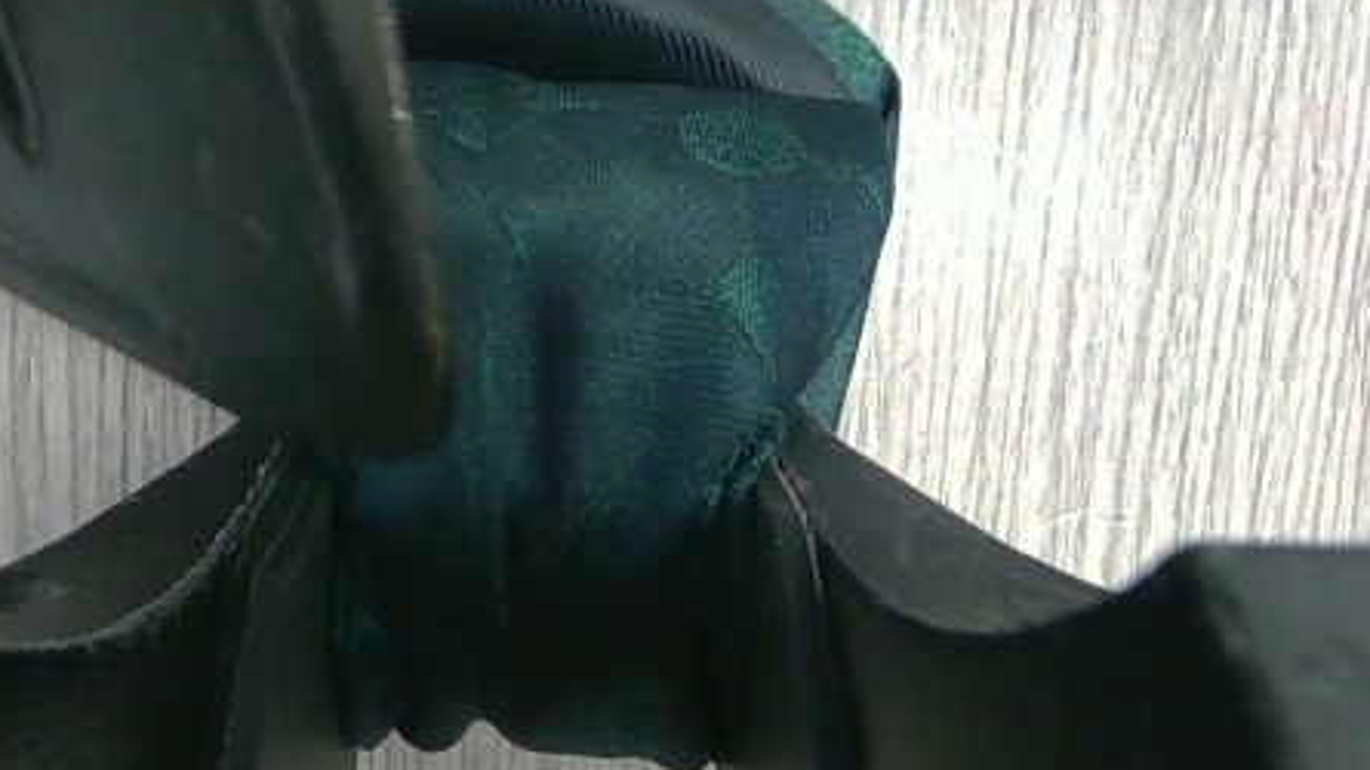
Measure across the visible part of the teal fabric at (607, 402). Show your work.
Physical size ≈ 6.2 cm
Opposite edges: (551, 749), (659, 83)
Size in the image = √((659 - 551)² + (749 - 83)²) = 675 px
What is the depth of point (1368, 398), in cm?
15.8
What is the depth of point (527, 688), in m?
0.11
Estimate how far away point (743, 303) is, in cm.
10.0
